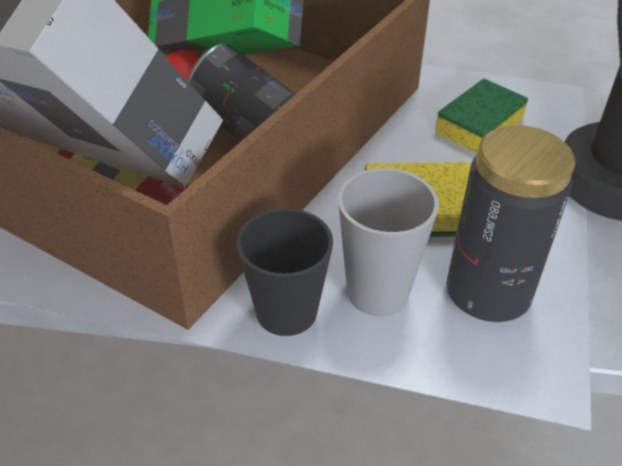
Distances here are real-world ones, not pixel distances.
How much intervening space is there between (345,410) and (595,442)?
0.526 m

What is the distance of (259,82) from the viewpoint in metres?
0.652

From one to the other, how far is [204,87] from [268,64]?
0.610 feet

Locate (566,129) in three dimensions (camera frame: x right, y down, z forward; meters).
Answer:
(0.266, -0.107, 0.746)

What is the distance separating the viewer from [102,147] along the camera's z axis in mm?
535

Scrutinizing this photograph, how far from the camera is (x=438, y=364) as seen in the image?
1.756 ft

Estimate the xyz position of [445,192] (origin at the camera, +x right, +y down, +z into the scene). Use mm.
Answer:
(119, -35, 634)

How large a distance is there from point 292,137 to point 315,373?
43.78 inches

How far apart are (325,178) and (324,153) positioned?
0.033 meters

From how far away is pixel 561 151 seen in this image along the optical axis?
1.589ft

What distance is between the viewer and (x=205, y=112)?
1.731 ft

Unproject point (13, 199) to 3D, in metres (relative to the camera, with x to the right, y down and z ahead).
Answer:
(-0.240, -0.027, 0.586)

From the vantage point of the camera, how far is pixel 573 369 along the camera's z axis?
53.3 centimetres

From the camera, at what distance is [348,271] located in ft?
1.799

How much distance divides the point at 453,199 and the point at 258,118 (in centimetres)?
18.6

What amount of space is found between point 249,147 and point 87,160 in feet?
0.508

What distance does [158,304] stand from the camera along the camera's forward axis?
0.557 metres

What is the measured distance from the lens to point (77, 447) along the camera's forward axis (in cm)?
148.8
